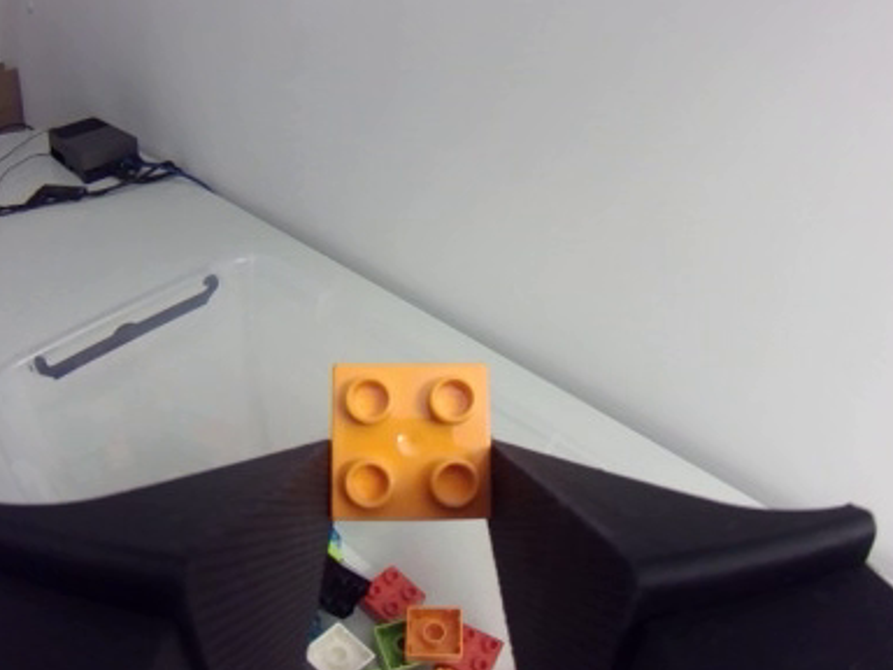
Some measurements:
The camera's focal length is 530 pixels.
**Question:** How far is the orange brick @ column 410, row 410 from where the picture was taken?
**Answer:** 3.8 in

**Question:** The orange brick @ column 410, row 410 width?
**Answer:** 1.2 in

